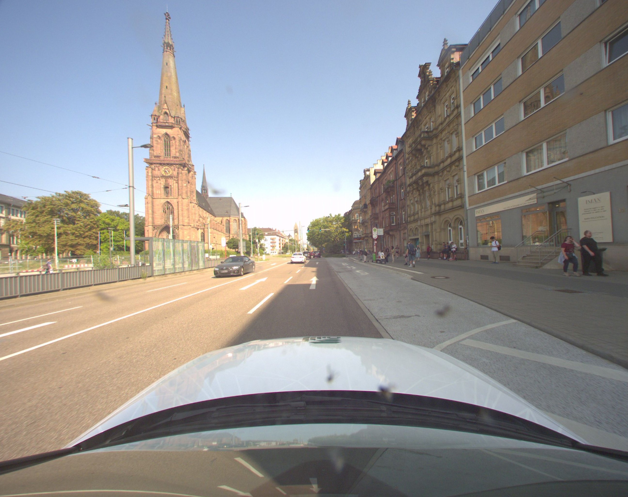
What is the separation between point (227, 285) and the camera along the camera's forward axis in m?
11.3

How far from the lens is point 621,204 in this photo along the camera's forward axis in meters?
10.0

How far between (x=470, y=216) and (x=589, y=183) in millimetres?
8911

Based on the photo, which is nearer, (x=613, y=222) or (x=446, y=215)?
(x=613, y=222)

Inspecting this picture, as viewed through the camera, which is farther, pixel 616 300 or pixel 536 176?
pixel 536 176

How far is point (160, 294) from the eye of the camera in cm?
927

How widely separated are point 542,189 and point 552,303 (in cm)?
1202

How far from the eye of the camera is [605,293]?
6.32 meters

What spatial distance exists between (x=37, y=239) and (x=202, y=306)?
247ft

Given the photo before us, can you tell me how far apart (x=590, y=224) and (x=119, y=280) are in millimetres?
24498

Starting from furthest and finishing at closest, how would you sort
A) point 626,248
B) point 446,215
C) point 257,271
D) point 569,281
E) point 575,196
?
point 446,215 > point 257,271 > point 575,196 > point 626,248 > point 569,281

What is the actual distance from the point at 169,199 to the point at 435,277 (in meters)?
88.0

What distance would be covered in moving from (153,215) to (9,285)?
80828 mm

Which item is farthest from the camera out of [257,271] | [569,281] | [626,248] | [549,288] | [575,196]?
[257,271]

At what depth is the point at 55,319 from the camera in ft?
19.5

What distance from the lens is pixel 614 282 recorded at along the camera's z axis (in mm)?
7665

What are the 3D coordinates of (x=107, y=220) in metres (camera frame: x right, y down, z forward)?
(-54.24, -6.78, 60.40)

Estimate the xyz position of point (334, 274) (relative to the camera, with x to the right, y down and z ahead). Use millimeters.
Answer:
(1108, 1803, 15767)

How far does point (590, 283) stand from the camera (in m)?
7.82

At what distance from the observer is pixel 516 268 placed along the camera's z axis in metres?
12.3

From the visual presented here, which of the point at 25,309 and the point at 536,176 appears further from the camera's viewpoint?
the point at 536,176

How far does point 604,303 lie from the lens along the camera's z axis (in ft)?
17.1

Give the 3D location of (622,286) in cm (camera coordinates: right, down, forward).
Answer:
(914, 117, 706)
